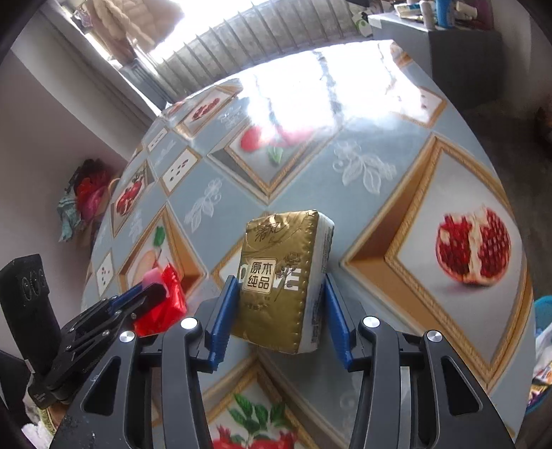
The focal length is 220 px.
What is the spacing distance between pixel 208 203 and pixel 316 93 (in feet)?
0.58

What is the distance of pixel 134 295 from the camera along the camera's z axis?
0.482ft

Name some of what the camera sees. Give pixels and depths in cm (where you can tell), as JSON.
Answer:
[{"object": "blue basket", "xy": [546, 315]}, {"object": "gold tissue pack", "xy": [280, 279], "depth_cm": 10.7}]

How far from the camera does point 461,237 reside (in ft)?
0.33

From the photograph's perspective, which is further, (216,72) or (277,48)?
(216,72)

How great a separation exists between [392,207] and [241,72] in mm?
419

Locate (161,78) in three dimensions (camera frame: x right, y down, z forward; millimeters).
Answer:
(-1244, -1575, 1724)

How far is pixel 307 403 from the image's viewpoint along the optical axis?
0.10 metres

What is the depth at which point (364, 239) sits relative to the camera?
0.428ft

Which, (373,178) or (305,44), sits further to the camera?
(305,44)

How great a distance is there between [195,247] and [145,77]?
171.2 centimetres

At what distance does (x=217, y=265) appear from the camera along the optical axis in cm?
17.3

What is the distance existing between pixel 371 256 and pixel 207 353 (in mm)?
105

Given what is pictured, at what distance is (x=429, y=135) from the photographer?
13.8 centimetres

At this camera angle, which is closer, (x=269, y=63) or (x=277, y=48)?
(x=269, y=63)

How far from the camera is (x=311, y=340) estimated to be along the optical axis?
10.0 centimetres

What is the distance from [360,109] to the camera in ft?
0.60

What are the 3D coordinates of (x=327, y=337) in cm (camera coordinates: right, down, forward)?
(3.0, 6.6, 11.4)
